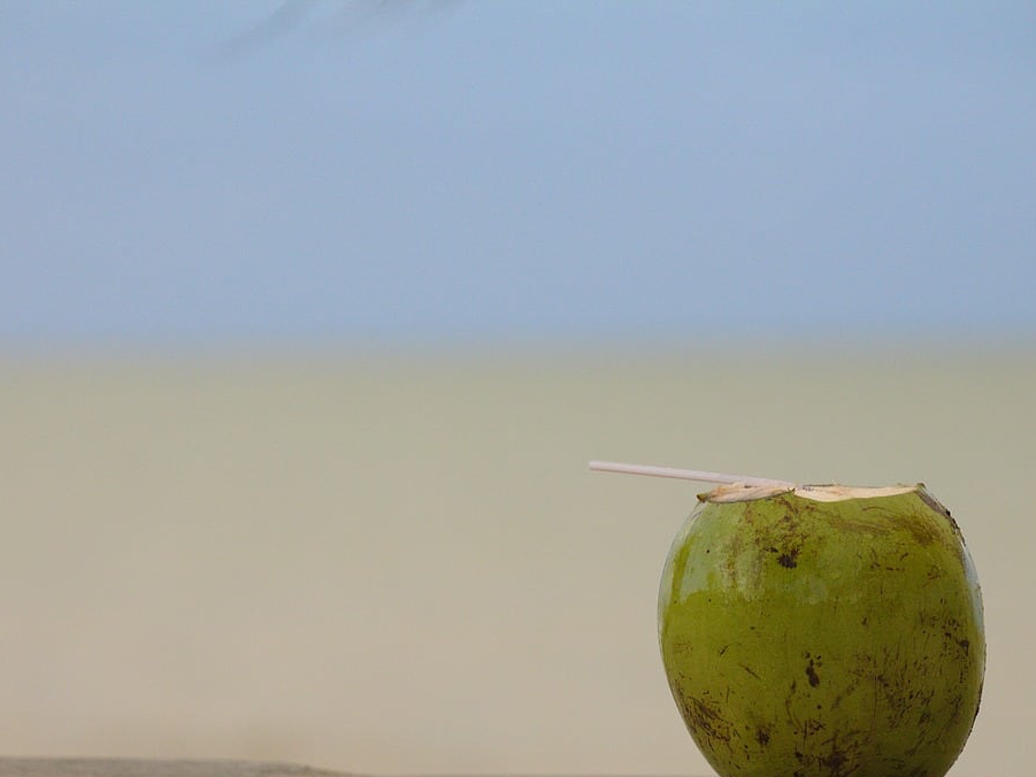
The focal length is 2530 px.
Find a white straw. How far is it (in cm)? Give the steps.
Position in the image: (684, 474)
Endpoints: (588, 466), (795, 485)
Span in the image = sqrt((795 - 588)^2 + (485 - 466)^2) = 208 px
Real span ≈ 11.0 cm
Distance = focal length * real span / span in the image = 2530 * 11.0 / 208 = 133.8 cm
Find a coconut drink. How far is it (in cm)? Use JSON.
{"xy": [822, 639], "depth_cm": 124.8}
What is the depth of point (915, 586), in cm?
125.8
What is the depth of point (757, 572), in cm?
125.3
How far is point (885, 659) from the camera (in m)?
1.253
